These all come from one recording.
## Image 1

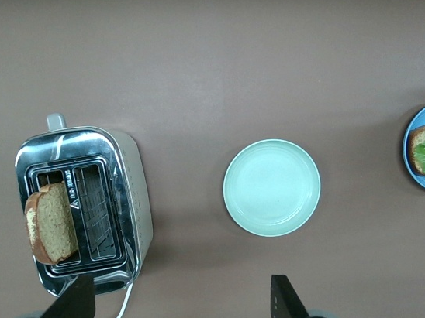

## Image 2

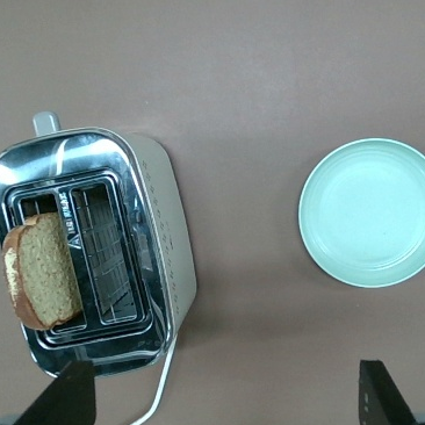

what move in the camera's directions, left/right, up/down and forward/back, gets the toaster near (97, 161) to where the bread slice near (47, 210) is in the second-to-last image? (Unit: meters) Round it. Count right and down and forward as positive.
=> [-0.06, 0.07, -0.02]
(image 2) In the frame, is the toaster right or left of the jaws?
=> left
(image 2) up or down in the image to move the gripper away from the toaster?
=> down
